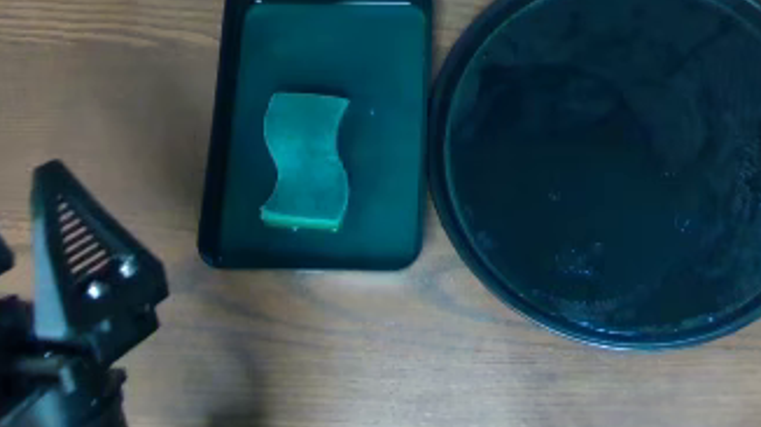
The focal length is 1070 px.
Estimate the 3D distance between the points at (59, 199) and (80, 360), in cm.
7.4
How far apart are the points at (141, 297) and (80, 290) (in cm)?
3.5
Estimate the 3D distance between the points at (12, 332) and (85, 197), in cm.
7.2
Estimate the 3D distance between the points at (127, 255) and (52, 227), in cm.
4.4
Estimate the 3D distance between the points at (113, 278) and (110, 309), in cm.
1.9
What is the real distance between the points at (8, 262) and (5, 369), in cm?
7.9
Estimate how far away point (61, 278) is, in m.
0.47
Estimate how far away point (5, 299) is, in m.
0.56
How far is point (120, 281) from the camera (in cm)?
50.8
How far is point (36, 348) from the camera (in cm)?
51.2
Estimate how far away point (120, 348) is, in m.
0.51
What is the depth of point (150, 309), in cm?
52.8
